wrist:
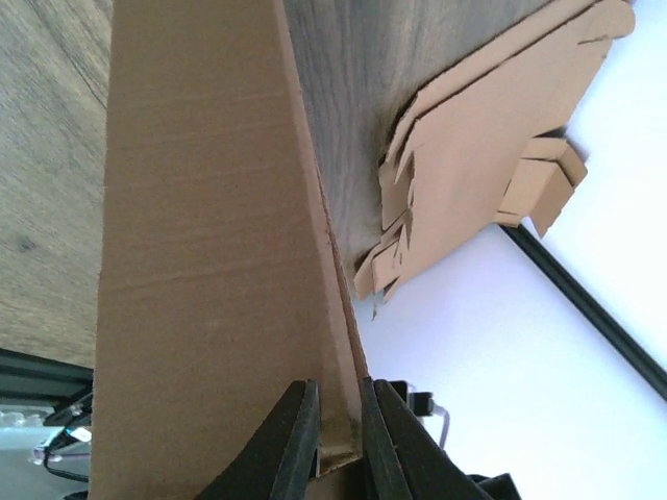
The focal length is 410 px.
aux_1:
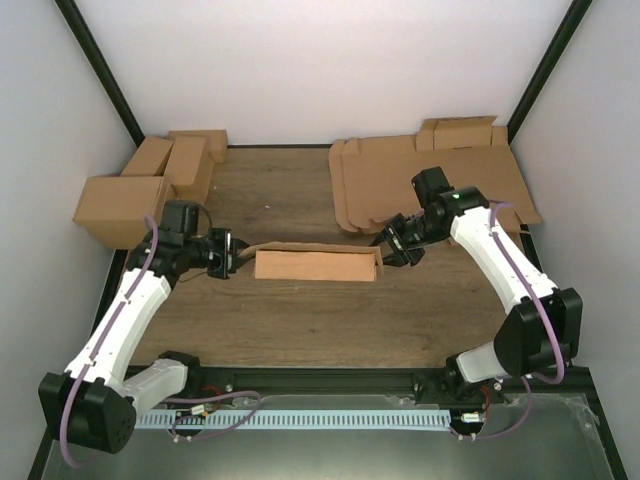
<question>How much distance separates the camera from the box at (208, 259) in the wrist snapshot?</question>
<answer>112 millimetres.</answer>
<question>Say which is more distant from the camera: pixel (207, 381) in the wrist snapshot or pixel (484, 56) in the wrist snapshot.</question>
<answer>Pixel (484, 56) in the wrist snapshot.</answer>
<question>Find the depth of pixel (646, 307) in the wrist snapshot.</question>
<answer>726 millimetres.</answer>
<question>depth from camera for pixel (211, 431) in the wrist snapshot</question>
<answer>95 millimetres.</answer>
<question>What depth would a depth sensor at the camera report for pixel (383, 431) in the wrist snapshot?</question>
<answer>67 millimetres.</answer>
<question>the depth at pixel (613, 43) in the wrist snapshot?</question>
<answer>529 millimetres.</answer>
